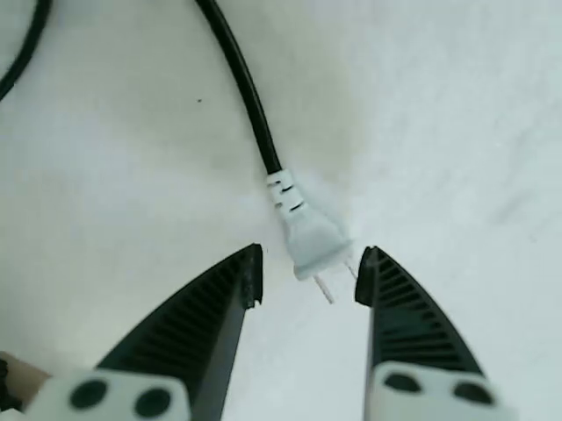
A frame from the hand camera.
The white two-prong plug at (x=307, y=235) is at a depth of 14.3 cm.
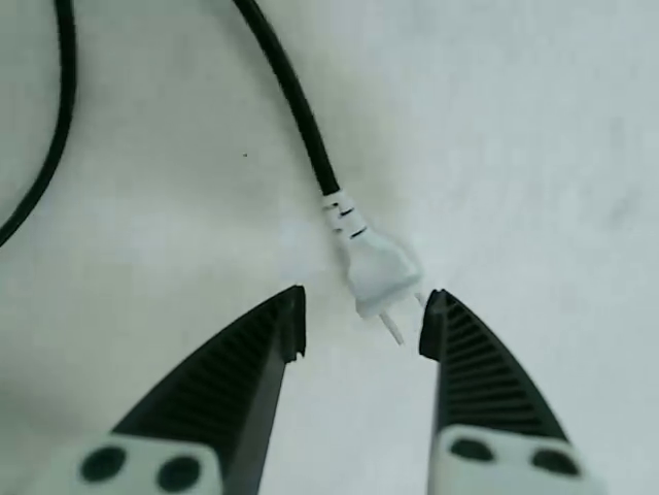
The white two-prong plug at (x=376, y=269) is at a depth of 14.8 cm.
